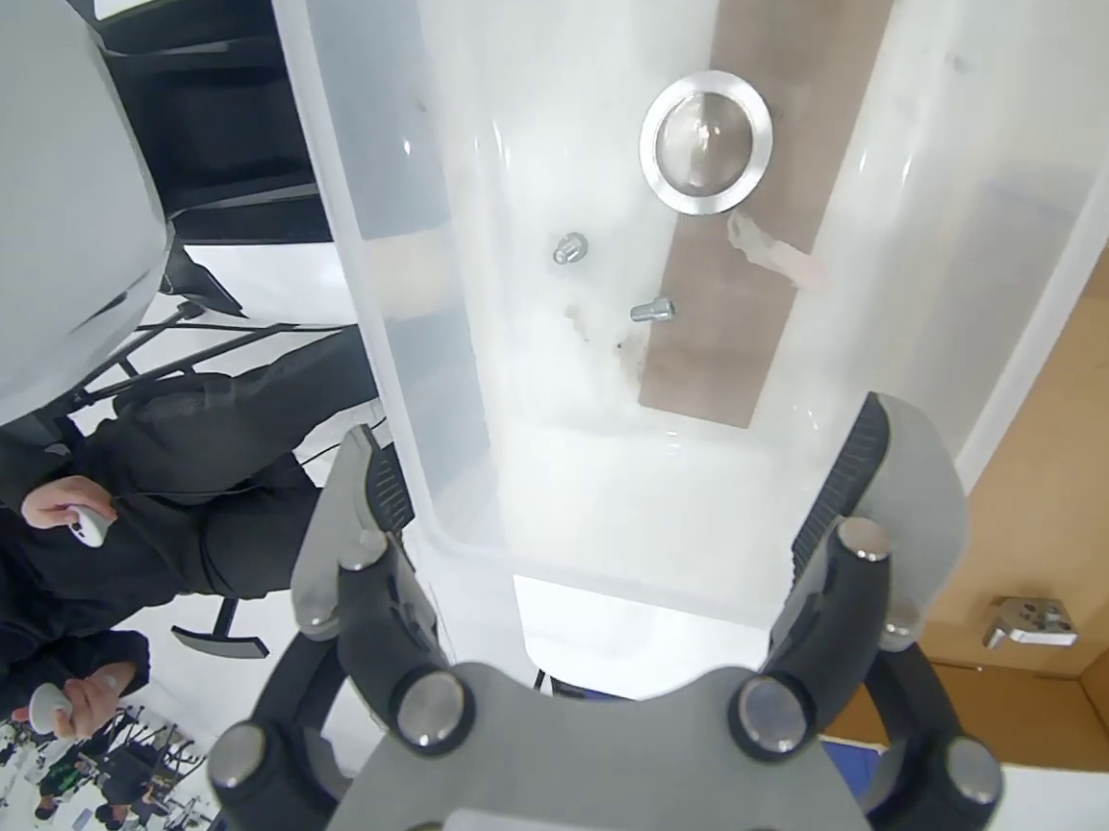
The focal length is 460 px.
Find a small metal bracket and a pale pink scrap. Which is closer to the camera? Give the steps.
Small metal bracket: at (1028, 620), depth ≈ 26.7 cm
Pale pink scrap: at (773, 254), depth ≈ 20.5 cm
Compare the depths: 20.5 < 26.7
Answer: pale pink scrap
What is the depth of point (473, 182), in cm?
21.0
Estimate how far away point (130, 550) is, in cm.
74.3
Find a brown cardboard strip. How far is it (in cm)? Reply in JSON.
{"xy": [735, 315], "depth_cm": 22.3}
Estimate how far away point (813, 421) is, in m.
0.247
